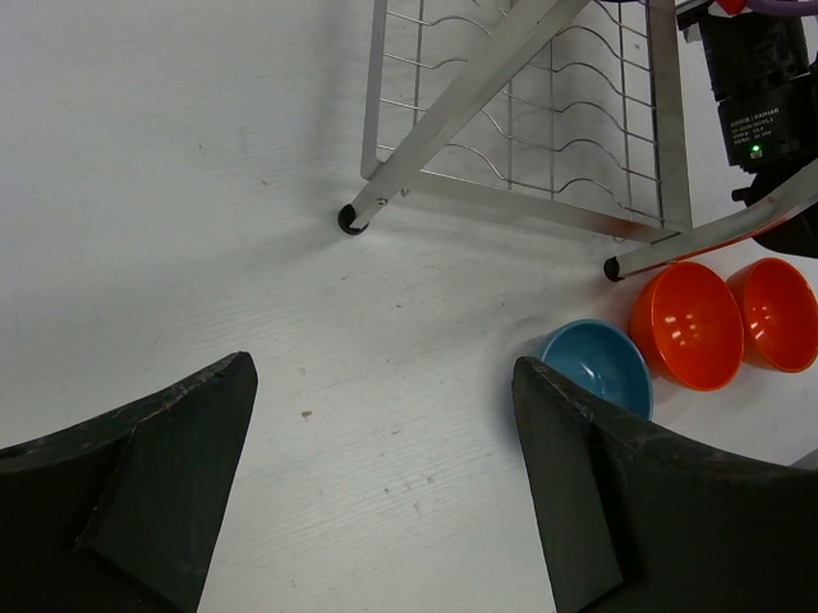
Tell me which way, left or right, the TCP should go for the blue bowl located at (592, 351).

To bring the tool in line with the blue bowl located at (592, 351), nudge it right.

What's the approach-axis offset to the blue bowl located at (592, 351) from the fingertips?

Only counting the approach direction, the blue bowl located at (592, 351) is forward of the fingertip plane by 6.4 in.

